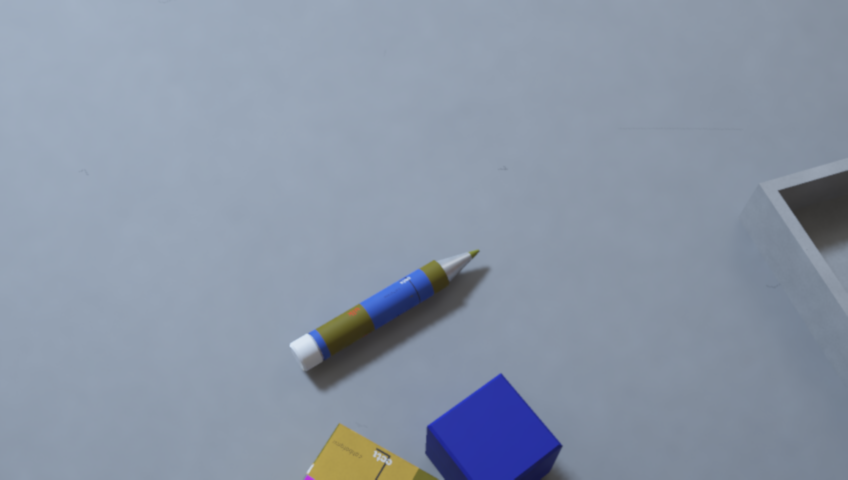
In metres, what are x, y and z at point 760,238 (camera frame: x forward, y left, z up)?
(0.433, -0.174, 0.001)

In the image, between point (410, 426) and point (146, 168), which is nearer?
point (410, 426)

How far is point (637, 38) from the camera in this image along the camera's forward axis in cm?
51.6

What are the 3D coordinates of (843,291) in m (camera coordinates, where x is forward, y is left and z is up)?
(0.389, -0.195, -0.024)

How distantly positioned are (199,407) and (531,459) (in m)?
0.15

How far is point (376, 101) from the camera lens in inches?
19.11

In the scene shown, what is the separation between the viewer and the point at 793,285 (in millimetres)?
416

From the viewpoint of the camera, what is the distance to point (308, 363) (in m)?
0.39

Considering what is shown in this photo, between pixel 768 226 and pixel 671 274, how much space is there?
5.4 centimetres

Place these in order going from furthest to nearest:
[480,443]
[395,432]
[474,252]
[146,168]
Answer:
1. [146,168]
2. [474,252]
3. [395,432]
4. [480,443]

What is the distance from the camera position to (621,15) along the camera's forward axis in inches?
20.71

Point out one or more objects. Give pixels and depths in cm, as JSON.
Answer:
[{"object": "marker", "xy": [377, 310], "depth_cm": 39.9}]

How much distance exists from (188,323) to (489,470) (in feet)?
0.55

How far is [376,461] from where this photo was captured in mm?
334

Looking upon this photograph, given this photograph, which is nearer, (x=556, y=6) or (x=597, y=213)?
(x=597, y=213)

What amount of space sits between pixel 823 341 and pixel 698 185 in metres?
0.10

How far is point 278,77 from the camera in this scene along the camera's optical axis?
49.4 centimetres

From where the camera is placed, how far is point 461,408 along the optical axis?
0.35 metres
